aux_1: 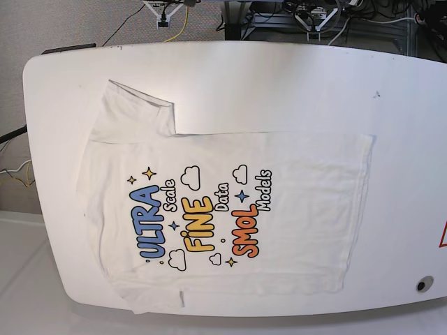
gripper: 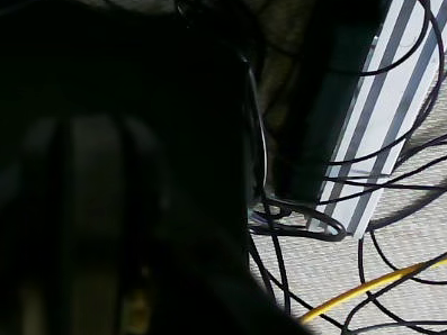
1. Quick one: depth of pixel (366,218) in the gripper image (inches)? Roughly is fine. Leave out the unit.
27
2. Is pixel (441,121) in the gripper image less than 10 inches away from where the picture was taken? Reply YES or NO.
NO
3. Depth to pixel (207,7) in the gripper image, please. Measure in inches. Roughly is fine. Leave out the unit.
25
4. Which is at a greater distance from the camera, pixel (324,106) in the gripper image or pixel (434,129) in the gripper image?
pixel (434,129) in the gripper image
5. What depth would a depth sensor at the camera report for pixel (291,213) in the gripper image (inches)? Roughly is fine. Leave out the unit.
27
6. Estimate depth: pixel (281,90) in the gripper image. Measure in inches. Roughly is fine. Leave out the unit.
26
